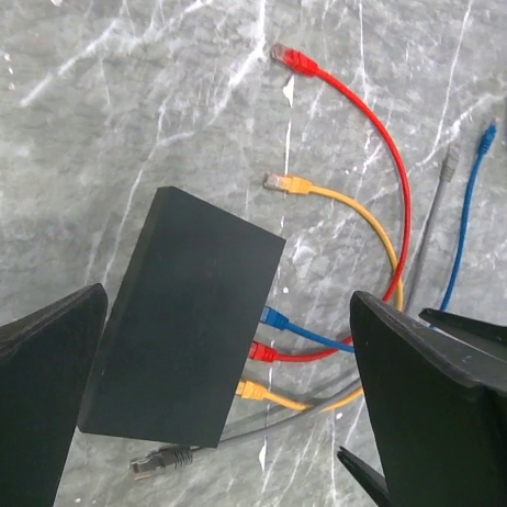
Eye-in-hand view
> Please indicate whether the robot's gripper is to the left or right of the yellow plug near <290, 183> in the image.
left
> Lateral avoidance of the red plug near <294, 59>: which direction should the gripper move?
left
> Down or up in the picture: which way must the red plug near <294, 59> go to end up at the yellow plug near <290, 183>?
down
